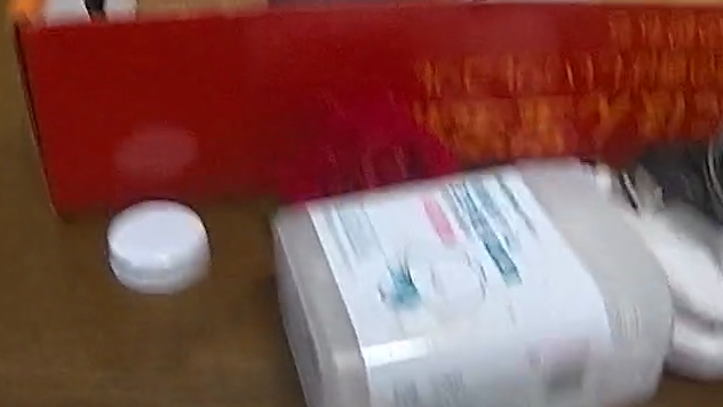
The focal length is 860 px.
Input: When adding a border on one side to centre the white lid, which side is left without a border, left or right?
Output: right
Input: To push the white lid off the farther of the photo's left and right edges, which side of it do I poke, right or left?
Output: left
